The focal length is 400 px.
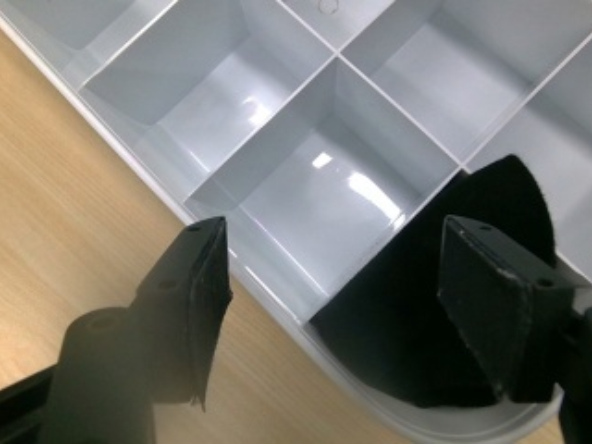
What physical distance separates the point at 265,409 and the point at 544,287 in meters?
0.153

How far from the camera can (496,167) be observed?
0.125 metres

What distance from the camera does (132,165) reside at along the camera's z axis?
12.2cm

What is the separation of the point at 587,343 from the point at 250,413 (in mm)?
158

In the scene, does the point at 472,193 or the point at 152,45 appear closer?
the point at 472,193

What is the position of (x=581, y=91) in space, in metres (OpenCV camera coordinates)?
(0.129, -0.059, 0.180)

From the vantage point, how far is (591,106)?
0.181 m

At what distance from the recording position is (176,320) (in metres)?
0.069

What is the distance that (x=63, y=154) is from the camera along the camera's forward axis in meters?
0.209

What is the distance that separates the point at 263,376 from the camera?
0.617 ft

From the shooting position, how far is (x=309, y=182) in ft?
0.648

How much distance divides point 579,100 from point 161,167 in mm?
188

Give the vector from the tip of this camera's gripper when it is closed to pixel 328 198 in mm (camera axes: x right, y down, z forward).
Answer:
(6, -20, 84)

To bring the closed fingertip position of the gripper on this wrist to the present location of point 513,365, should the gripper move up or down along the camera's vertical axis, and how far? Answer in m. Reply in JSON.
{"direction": "down", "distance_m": 0.018}

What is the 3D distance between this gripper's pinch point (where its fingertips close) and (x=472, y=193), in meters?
0.047

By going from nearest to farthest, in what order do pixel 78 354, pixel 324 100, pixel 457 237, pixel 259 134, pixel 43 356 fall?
pixel 78 354 < pixel 457 237 < pixel 259 134 < pixel 324 100 < pixel 43 356

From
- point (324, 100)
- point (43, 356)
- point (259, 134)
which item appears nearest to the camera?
point (259, 134)

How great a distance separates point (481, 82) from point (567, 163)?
57 mm

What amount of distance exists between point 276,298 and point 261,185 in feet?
0.293

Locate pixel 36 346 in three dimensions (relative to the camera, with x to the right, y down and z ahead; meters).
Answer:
(-0.129, 0.062, 0.198)

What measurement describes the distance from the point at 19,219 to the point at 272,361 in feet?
0.490

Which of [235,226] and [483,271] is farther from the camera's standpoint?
[235,226]

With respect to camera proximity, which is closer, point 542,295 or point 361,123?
point 542,295

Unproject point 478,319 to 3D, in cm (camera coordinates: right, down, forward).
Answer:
(3.8, 2.0, 8.4)

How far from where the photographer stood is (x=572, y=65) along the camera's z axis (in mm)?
173

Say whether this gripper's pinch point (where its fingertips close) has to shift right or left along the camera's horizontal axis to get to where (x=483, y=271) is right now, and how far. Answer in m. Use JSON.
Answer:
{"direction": "right", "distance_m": 0.028}

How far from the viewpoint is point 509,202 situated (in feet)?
0.405
